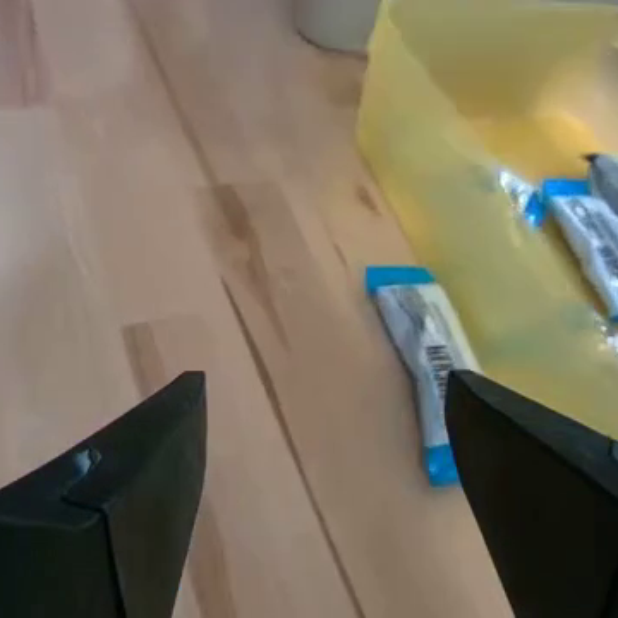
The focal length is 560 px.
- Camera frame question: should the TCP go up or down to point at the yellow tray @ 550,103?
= up
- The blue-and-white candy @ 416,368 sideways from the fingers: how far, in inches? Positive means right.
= 1.5
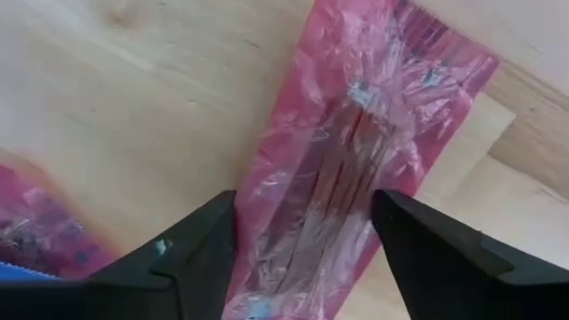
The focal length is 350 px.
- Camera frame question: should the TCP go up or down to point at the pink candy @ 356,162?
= up
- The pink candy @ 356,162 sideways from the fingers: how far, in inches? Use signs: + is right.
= 0.4
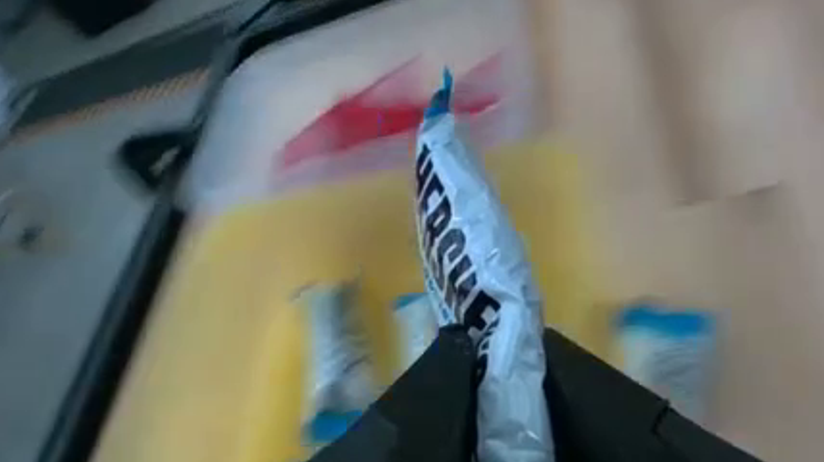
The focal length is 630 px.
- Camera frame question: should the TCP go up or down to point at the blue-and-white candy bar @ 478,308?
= up
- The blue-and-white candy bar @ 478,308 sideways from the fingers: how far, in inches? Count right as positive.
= -0.2
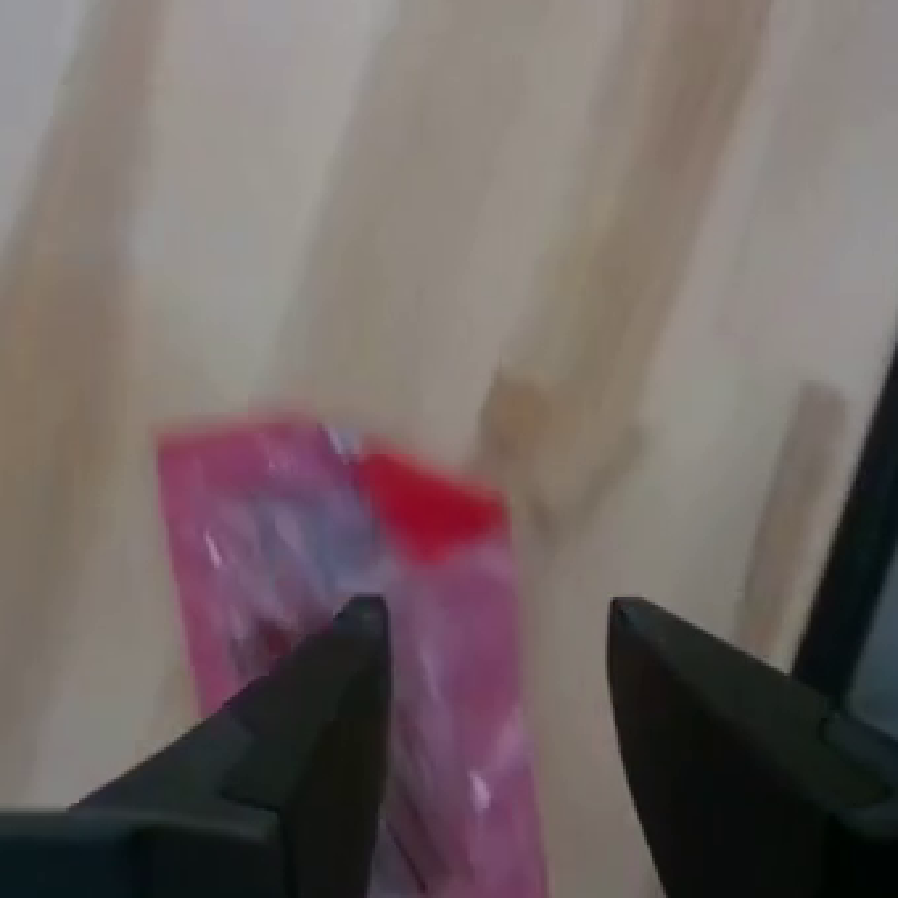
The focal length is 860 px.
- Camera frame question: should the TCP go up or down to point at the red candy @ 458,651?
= down
